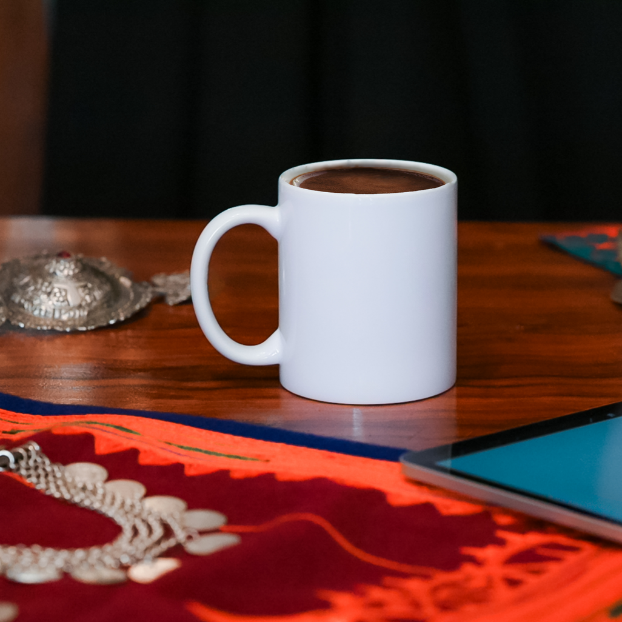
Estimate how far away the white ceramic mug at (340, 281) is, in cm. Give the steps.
Edge pixels: (190, 281), (456, 281)
Actual size ≈ 11.9 cm
Apparent size = 456 - 190 = 266 px
Focal length ≈ 2090 px
Distance = focal length · actual size / apparent size = 2090 · 11.9 / 266 = 93.5 cm
